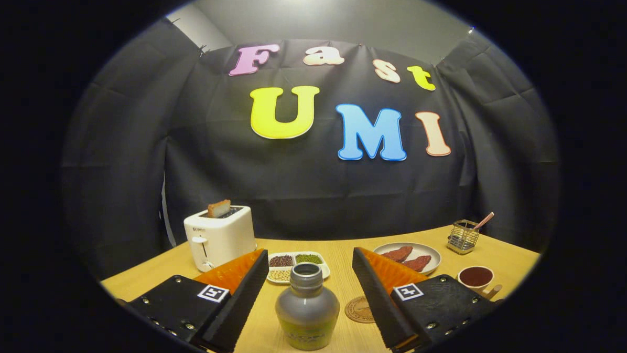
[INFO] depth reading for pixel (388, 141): 27.4in.
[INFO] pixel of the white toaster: (219, 238)
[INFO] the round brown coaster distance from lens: 6.9in.
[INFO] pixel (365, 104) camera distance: 28.0in.
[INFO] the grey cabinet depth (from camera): Can't see any grey cabinet.
